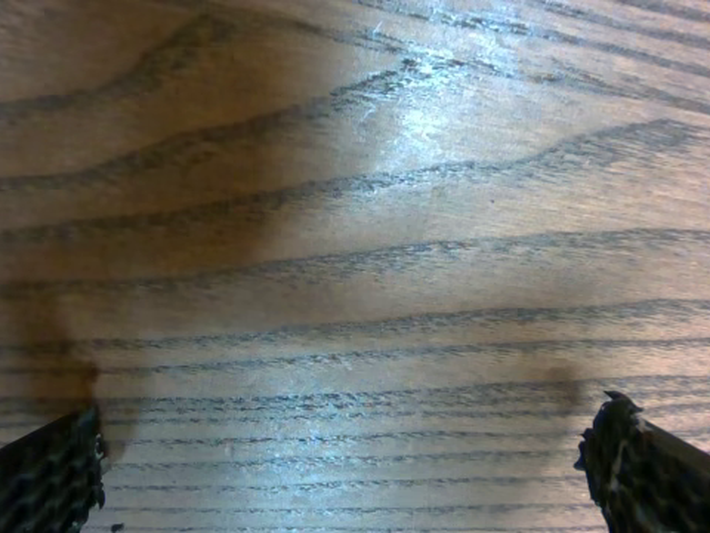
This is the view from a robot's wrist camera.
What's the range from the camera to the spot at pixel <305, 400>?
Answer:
3.9 in
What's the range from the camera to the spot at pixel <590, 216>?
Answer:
3.7 in
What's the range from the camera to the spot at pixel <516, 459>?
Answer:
4.3 in
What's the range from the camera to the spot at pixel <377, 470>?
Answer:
4.2 in
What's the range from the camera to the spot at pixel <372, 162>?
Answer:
3.4 in
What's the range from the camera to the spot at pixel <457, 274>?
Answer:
3.7 in
